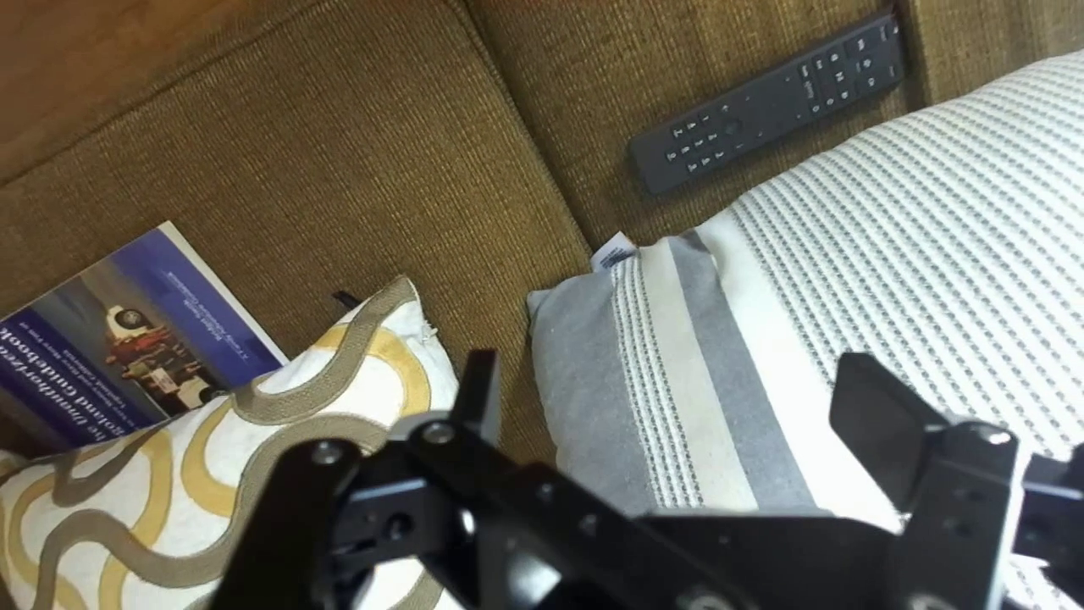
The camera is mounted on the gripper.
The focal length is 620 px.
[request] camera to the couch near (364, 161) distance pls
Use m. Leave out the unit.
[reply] 0.439
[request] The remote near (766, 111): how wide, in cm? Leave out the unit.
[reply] 4.2
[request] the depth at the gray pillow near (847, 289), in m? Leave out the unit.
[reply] 0.317
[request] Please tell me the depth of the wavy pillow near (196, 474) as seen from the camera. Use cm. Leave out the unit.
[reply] 42.1
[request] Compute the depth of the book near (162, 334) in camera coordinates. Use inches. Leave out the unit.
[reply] 19.6
